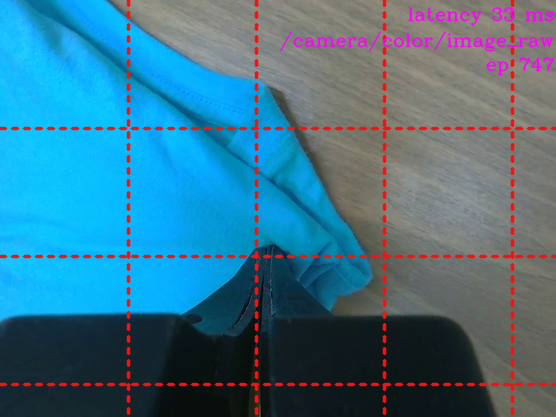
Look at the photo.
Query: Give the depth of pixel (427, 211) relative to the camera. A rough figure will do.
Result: approximately 14 centimetres
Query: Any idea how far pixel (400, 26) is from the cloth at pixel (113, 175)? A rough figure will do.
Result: approximately 14 centimetres
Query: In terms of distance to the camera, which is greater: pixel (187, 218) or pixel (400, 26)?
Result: pixel (187, 218)
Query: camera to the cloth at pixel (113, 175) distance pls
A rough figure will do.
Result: approximately 16 centimetres
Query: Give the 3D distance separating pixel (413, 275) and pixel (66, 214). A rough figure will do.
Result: approximately 17 centimetres
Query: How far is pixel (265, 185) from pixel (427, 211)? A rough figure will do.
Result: approximately 7 centimetres
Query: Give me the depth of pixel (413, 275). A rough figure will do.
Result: approximately 15 centimetres
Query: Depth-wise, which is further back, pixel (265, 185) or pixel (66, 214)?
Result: pixel (66, 214)
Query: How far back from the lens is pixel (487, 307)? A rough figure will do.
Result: approximately 14 centimetres
